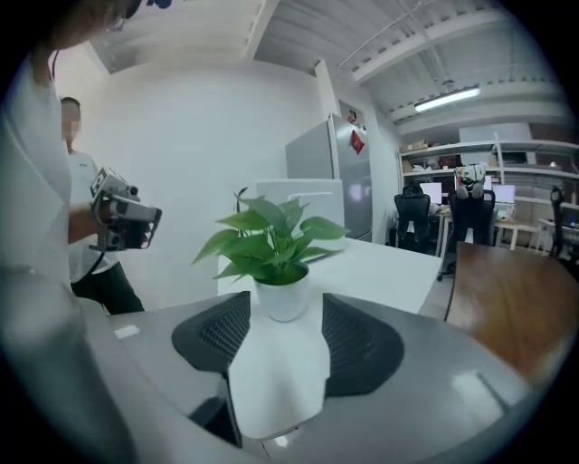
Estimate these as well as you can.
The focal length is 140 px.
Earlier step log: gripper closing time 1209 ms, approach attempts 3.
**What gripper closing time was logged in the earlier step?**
1209 ms

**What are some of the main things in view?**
Potted plant, gripper fingers, tables, people, handheld device, chairs, monitors, shelves

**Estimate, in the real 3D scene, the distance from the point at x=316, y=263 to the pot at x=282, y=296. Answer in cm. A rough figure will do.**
25

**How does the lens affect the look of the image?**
Wide fisheye distortion with dark corners

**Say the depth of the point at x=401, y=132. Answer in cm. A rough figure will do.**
229

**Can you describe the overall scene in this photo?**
A gripper's dark, ridged fingers are positioned around a leafy green plant in a white pot, with a white tabletop behind it. Two people are at the left, and a handheld device is visible there. The background shows a white wall, a tall grey cabinet or refrigerator, and a work area with desks, chairs, monitors and shelves.

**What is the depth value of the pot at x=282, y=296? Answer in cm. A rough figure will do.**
19

